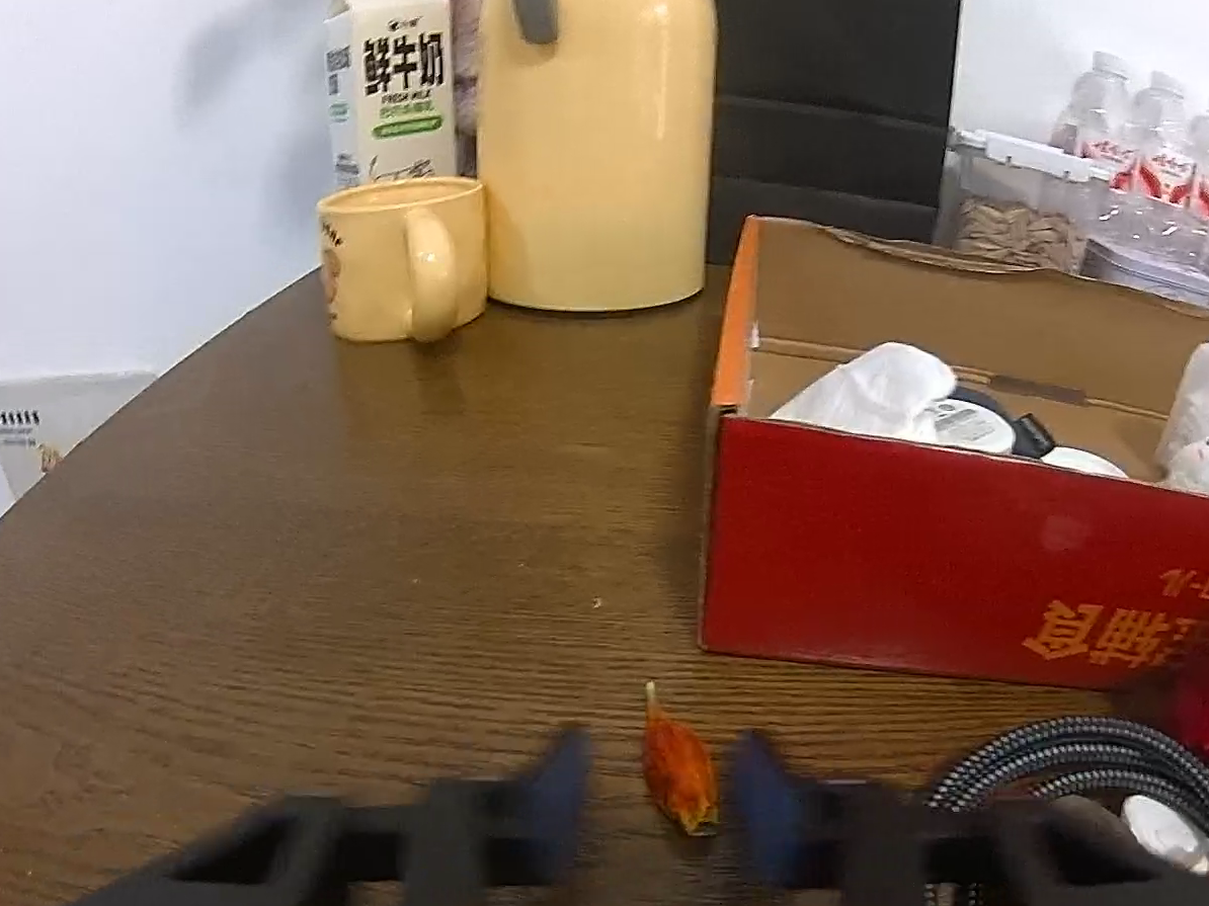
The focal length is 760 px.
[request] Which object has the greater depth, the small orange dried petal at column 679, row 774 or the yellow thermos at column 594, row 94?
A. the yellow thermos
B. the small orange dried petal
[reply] A
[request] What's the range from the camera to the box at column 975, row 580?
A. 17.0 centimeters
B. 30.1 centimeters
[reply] A
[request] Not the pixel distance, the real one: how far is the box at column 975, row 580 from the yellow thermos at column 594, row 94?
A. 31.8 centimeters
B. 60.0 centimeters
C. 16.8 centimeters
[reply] A
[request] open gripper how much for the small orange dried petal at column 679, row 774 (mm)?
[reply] 16 millimeters.
